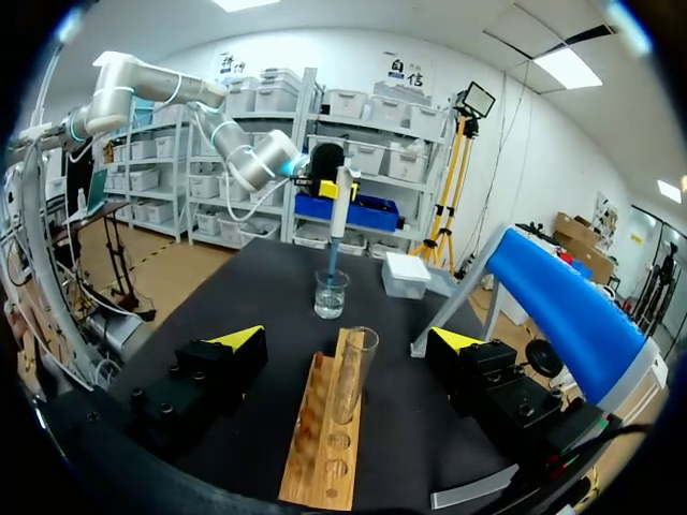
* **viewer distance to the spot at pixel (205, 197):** 1.86 m
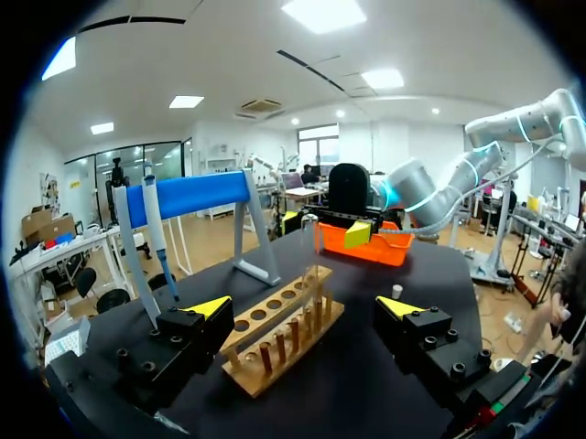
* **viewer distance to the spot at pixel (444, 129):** 3.52 m
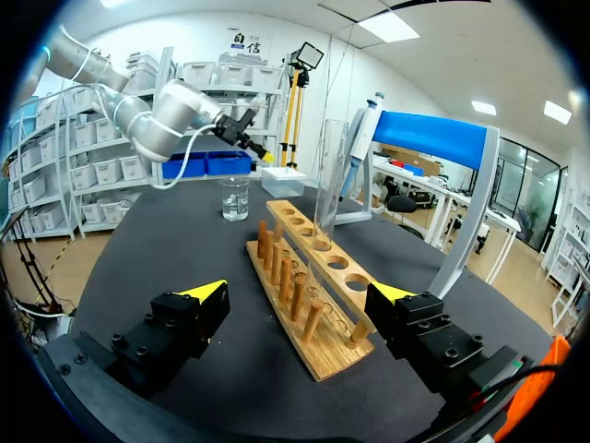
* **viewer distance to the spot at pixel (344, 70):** 2.28 m
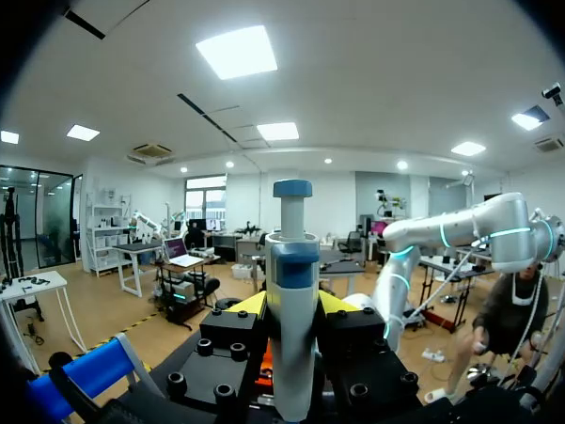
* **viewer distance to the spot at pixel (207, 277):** 2.66 m
